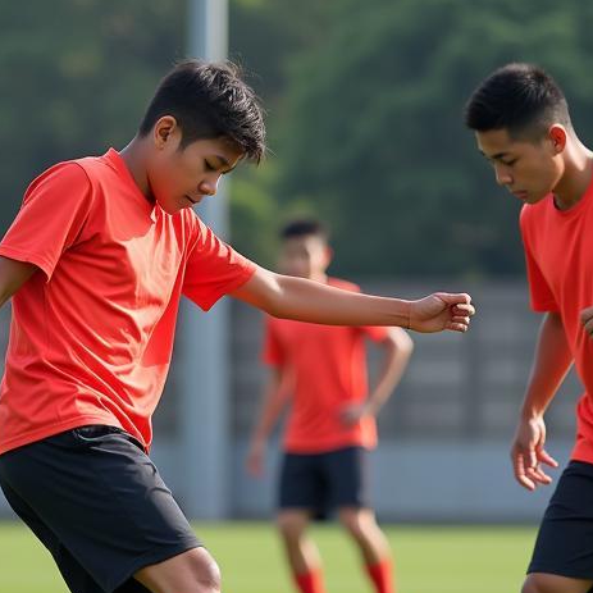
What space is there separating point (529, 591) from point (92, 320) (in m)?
1.62

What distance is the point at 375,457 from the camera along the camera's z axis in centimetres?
2688

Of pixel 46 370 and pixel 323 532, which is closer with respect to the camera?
pixel 46 370

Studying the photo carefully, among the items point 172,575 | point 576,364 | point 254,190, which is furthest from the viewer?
point 254,190

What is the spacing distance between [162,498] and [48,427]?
1.07 feet

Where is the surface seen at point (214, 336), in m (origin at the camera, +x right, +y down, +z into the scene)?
(-1.01, 0.49, 26.07)

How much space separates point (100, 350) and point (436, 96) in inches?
1265

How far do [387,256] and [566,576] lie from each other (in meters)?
32.9

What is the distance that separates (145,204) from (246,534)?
18.5 m

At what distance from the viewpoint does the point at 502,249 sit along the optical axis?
3871cm

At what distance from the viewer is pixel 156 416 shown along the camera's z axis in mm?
28382

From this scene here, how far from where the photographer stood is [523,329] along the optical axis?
2634cm

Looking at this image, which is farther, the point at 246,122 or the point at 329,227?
the point at 329,227

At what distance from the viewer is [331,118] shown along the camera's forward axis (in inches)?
1513

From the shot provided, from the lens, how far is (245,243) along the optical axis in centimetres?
4327

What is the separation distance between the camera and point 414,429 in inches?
1064

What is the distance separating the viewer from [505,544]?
2174cm

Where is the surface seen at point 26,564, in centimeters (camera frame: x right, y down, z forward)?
(-237, 235, 1838)

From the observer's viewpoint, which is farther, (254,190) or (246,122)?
(254,190)

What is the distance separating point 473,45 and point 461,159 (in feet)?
6.86

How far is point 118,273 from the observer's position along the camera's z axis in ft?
17.1

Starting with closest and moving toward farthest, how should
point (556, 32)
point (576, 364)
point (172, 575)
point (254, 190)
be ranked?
point (172, 575), point (576, 364), point (556, 32), point (254, 190)

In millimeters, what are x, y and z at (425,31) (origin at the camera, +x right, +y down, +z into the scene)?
(2312, -4742, 37914)
